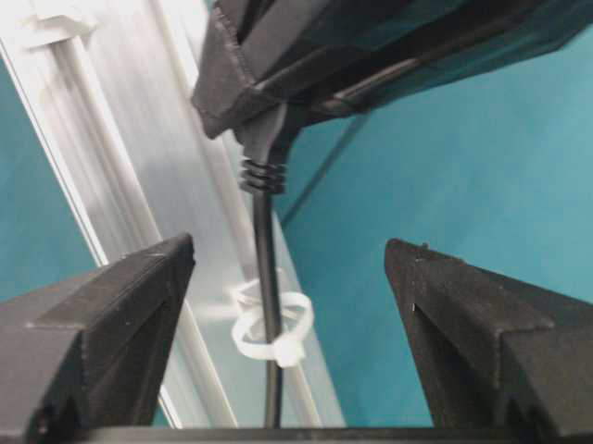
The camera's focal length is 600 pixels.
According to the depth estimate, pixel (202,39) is 19.4cm from the camera.
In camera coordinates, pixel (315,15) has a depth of 9.8cm.
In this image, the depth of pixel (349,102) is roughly 12.9cm.
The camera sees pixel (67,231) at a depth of 20.9cm.
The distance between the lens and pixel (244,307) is 21.3cm.
